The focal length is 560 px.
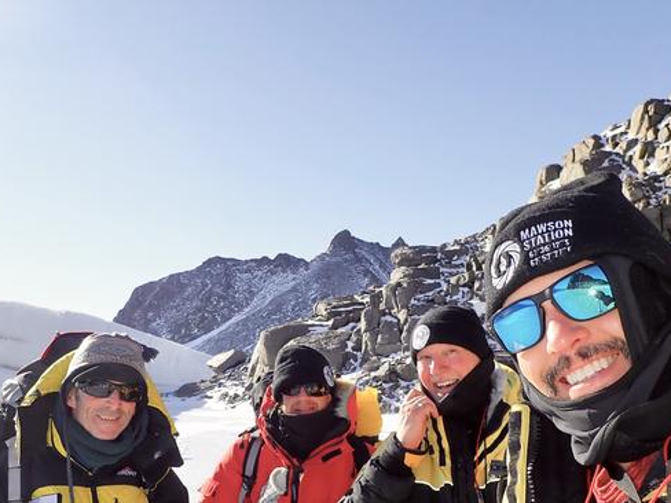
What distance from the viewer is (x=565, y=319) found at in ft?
4.58

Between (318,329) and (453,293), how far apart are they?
22.1ft

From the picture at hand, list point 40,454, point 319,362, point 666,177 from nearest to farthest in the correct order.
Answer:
1. point 40,454
2. point 319,362
3. point 666,177

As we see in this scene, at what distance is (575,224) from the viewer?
1389 millimetres

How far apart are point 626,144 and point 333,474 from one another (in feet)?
98.7

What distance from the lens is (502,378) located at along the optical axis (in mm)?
2833

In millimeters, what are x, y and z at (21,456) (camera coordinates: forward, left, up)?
(2960, 1660, -1087)

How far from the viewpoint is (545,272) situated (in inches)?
55.5

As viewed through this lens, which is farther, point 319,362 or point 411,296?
point 411,296

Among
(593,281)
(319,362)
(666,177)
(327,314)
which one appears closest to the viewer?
(593,281)

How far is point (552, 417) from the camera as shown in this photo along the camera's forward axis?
55.4 inches

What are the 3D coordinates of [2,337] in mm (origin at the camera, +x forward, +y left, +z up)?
(23656, 14078, -3631)

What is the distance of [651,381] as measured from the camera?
125 cm

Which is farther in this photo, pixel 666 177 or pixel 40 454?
pixel 666 177

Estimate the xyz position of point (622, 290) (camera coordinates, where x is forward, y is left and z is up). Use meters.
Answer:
(1.32, -0.68, -0.09)

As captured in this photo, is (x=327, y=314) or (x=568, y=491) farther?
(x=327, y=314)

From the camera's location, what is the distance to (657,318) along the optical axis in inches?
52.4

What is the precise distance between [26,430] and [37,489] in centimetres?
31

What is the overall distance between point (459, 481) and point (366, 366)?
1923 cm

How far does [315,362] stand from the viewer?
364 cm

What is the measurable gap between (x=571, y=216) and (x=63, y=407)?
2.90m

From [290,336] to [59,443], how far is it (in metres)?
22.9

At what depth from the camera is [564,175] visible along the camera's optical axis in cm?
2942
